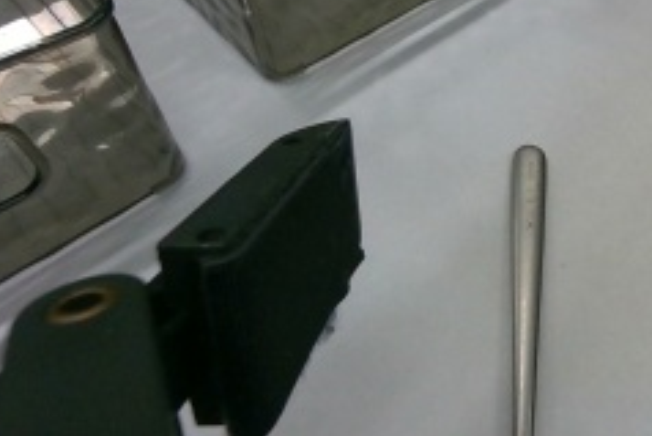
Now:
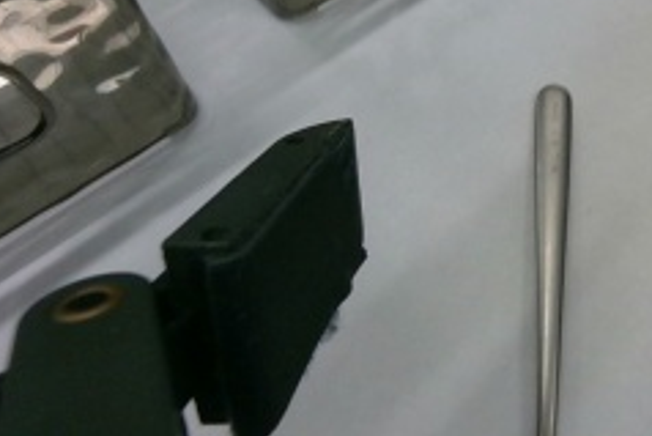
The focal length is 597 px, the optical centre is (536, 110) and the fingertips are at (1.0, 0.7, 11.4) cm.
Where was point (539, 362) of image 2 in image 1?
[514, 414]
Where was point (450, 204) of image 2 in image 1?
[429, 258]
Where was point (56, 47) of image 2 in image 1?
[56, 108]
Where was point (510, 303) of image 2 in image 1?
[486, 355]
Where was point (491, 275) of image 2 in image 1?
[468, 328]
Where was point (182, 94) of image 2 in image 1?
[171, 153]
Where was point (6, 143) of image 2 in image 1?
out of view
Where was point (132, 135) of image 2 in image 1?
[120, 193]
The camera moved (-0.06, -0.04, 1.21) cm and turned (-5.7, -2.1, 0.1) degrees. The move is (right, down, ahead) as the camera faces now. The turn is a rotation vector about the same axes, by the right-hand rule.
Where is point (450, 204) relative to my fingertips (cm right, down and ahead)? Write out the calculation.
Match in image 1: (429, 258)
Lens distortion: small
With the camera's turn undone = (429, 258) rotated by (5.7, 2.1, -0.1) degrees = (453, 196)
Parallax in y = 196 - 204 = -8 px, too small to triangulate
Depth ~ 19.8 cm
Right of the camera = (x - centre x) * depth / focal length = (450 - 536) * 19.8 / 597 = -2.9 cm
Down from the camera = (y - centre y) * depth / focal length = (204 - 110) * 19.8 / 597 = 3.1 cm
From the fingertips = (right, down, depth) - fingertips = (-2.9, 3.1, 19.8) - (1.0, 0.7, 11.4) = (-3.9, 2.4, 8.4) cm
Would closing now pinch that exact spot? no
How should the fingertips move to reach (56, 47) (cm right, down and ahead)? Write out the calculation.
Match in image 1: (56, 108)
Lens distortion: small
With the camera's turn undone = (56, 108) rotated by (5.7, 2.1, -0.1) degrees = (89, 50)
Parallax in x = 89 - 56 = 33 px
Pixels from centre = 89 - 536 = -447 px
Depth = (focal length * move right - pixels from centre * move ahead) / parallax = (597 * (-0.06) - (-447) * 1.21) / 33 = (-35.82 - (-540.87)) / 33 = 505.05 / 33 = 15.3 cm
Right of the camera ~ -12.5 cm
Down from the camera ~ -1.6 cm
From the fingertips = (right, down, depth) - fingertips = (-12.5, -1.6, 15.3) - (1.0, 0.7, 11.4) = (-13.5, -2.3, 3.9) cm
Would closing now pinch that exact spot? no
